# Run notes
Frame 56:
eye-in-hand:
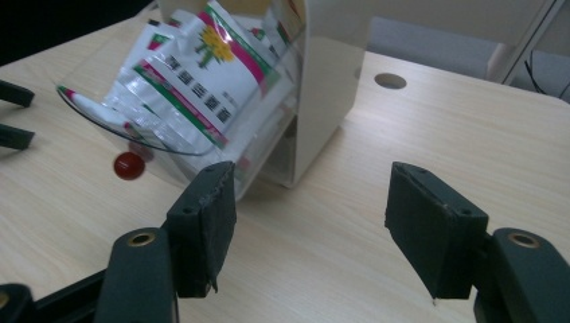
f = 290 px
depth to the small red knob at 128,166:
16.7 centimetres
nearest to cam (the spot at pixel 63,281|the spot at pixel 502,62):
The spot at pixel 63,281
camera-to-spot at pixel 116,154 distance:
33.0 centimetres
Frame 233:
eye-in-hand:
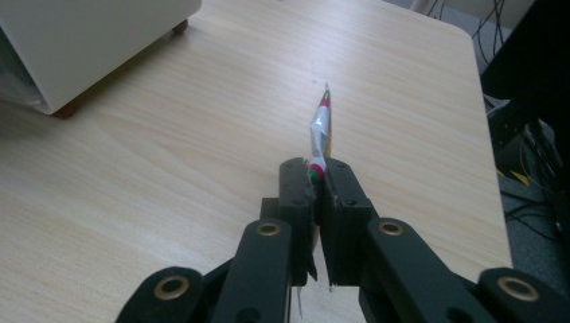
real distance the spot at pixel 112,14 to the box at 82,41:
2.5 centimetres
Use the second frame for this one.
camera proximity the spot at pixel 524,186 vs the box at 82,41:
The box at 82,41
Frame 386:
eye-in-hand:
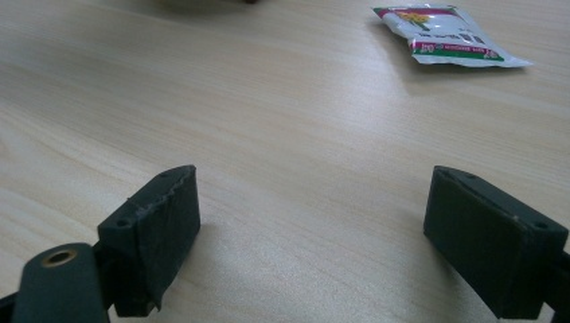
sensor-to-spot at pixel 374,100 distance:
14.6 centimetres
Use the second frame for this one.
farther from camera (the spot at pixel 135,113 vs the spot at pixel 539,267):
The spot at pixel 539,267
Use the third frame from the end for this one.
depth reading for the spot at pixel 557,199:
29.5 centimetres
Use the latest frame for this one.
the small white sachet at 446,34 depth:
16.6 centimetres
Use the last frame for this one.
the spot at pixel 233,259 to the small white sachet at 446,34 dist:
16.8 centimetres
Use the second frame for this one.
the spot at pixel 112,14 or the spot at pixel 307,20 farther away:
The spot at pixel 307,20
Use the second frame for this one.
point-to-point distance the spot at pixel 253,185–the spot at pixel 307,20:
21.5 centimetres
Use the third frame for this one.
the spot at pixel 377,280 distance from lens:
9.0 centimetres
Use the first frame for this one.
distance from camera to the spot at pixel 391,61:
49.5 centimetres
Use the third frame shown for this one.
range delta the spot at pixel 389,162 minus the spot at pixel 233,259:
2.6 centimetres
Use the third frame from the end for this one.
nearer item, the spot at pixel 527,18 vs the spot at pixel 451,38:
The spot at pixel 527,18
